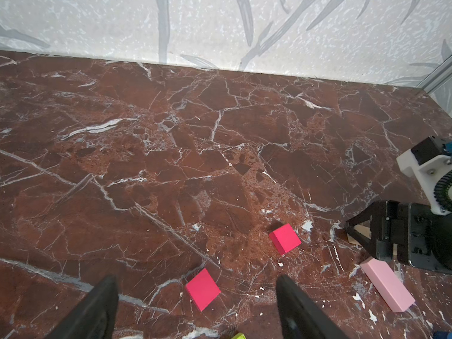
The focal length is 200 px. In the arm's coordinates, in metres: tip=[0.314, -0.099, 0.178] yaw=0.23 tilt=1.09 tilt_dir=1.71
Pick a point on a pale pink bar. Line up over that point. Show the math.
Pale pink bar: at (398, 299)
Where the gripper would land: (172, 311)
Offset right in the image ~ 0.292 m
Offset up in the image ~ 0.012 m
Image right, in the arm's axes = (cos(yaw), sin(yaw)) = (cos(0.23), sin(0.23)) = (0.974, 0.228)
Image up, in the arm's axes = (-sin(yaw), cos(yaw)) = (-0.228, 0.974)
Move = offset right * image right + offset up * image up = 0.292 * (0.974, 0.228) + 0.012 * (-0.228, 0.974) = (0.282, 0.078) m
New position = tip + move = (0.314, -0.099) + (0.282, 0.078) = (0.596, -0.021) m
Distance to move = sqrt(0.282**2 + 0.078**2) = 0.293 m
Lined up before moving (within 0.02 m)? 0.293 >= 0.02, so no
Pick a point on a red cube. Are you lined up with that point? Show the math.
Red cube: at (203, 290)
Where the gripper would land: (172, 311)
Offset right in the image ~ 0.034 m
Offset up in the image ~ 0.019 m
Image right, in the arm's axes = (cos(yaw), sin(yaw)) = (cos(0.23), sin(0.23)) = (0.974, 0.228)
Image up, in the arm's axes = (-sin(yaw), cos(yaw)) = (-0.228, 0.974)
Move = offset right * image right + offset up * image up = 0.034 * (0.974, 0.228) + 0.019 * (-0.228, 0.974) = (0.029, 0.026) m
New position = tip + move = (0.314, -0.099) + (0.029, 0.026) = (0.343, -0.073) m
Distance to move = sqrt(0.029**2 + 0.026**2) = 0.039 m
Lined up (within 0.02 m)? 0.039 >= 0.02, so no
